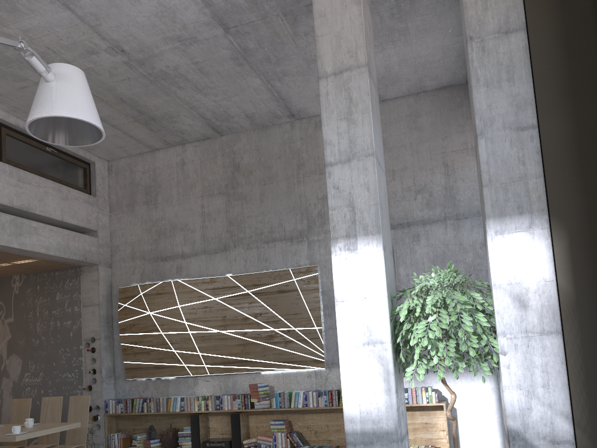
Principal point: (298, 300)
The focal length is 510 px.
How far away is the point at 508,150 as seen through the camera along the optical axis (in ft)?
11.9

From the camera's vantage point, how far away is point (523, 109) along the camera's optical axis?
3606 mm

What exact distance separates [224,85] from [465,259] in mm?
3961

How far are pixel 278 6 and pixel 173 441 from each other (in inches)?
242

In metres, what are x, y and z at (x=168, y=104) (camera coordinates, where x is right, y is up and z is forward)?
(-1.81, 2.73, 7.11)

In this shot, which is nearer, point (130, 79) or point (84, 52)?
point (84, 52)

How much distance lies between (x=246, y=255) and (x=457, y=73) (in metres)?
3.92

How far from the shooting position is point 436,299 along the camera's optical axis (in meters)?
3.64

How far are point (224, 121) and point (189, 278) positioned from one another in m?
2.49

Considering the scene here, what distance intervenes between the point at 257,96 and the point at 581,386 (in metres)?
5.56

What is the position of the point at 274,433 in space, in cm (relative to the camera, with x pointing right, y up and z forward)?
(-35, -190, 732)

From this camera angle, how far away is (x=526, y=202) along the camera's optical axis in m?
3.56

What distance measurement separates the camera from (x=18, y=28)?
530 cm

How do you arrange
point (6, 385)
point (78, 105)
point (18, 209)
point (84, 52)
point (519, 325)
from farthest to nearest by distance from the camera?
1. point (6, 385)
2. point (18, 209)
3. point (84, 52)
4. point (519, 325)
5. point (78, 105)

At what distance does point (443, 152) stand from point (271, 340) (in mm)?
3636

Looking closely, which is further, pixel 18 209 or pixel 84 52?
pixel 18 209

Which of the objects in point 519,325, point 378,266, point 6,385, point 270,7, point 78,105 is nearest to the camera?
point 78,105

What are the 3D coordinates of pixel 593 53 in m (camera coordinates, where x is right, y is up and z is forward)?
(2.01, 1.68, 3.48)

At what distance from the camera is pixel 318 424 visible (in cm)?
741

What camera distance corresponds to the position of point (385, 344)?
3807 millimetres

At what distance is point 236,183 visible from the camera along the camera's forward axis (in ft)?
26.6

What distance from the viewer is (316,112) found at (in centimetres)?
767

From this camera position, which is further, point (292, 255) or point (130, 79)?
point (292, 255)
